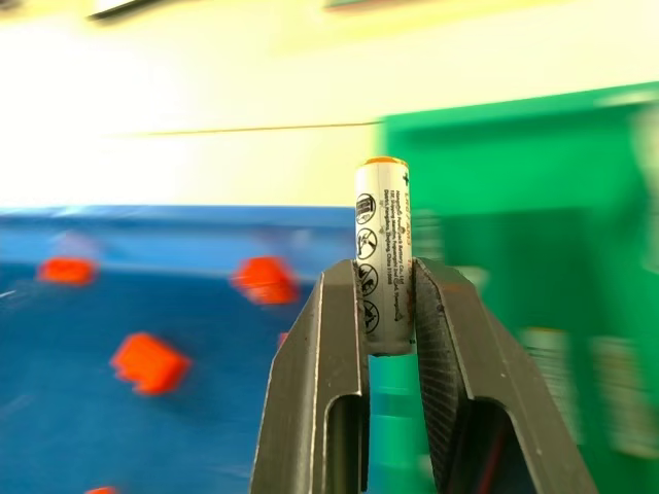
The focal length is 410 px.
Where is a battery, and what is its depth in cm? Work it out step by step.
Pixel: (383, 253)
Opposite edges: (380, 158), (388, 355)
Size in the image = √((388 − 380)² + (355 − 158)²) = 197 px
Real size ≈ 4.7 cm
Distance from the camera = focal length × real size / size in the image = 410 × 4.7 / 197 = 9.8 cm
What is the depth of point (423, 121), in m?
0.177
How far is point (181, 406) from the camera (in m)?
0.212
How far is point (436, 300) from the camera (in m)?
0.074
